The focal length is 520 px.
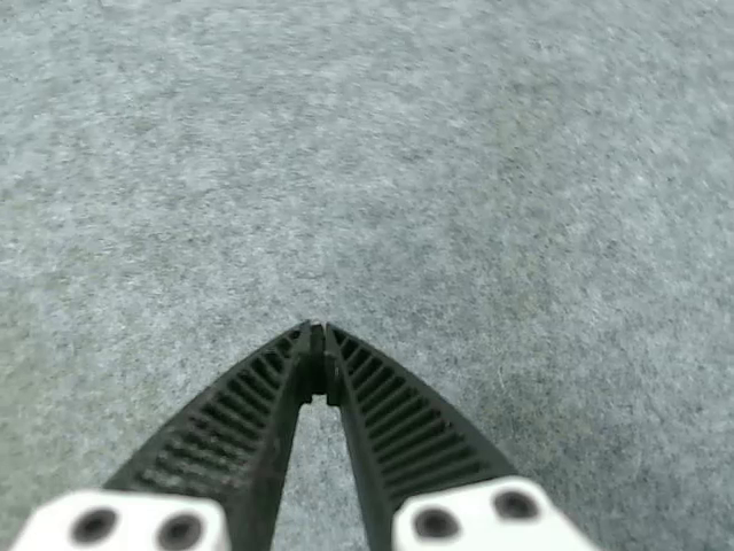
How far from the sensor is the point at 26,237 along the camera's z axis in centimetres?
19.5

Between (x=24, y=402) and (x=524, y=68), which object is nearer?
(x=24, y=402)

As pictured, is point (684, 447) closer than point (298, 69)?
Yes

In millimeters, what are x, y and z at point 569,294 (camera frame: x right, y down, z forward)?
(77, 9, 192)

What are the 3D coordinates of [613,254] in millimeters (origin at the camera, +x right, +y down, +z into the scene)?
(95, -6, 198)

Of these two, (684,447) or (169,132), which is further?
(169,132)

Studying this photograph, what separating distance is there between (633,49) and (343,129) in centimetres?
13.2

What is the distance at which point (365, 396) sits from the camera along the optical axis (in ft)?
0.361

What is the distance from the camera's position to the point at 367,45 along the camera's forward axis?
22.5 centimetres

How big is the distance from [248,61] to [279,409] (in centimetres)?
16.8

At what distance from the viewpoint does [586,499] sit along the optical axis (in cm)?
17.0

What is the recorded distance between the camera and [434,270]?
0.639 feet

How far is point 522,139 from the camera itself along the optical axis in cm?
21.2

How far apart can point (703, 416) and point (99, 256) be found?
0.727ft

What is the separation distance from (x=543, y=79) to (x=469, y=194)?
0.063m

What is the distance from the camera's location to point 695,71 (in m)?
0.224

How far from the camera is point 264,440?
94 mm

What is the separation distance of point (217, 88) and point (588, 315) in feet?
0.561

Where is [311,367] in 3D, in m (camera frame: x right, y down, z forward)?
(-0.012, 0.024, 0.125)

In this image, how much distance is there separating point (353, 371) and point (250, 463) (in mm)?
36

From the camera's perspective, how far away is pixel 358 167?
0.207 meters
